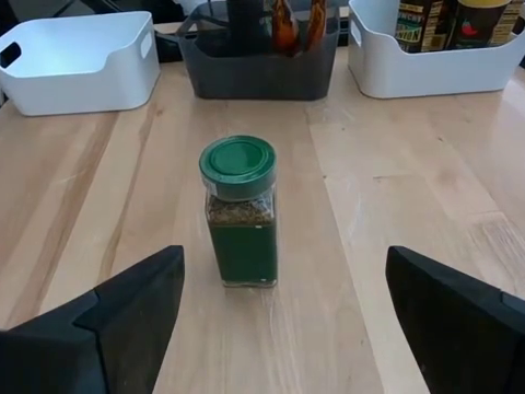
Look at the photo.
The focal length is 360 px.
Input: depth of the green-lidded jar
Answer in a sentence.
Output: It's 20.3 centimetres away.
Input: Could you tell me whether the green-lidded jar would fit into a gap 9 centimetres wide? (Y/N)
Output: Y.
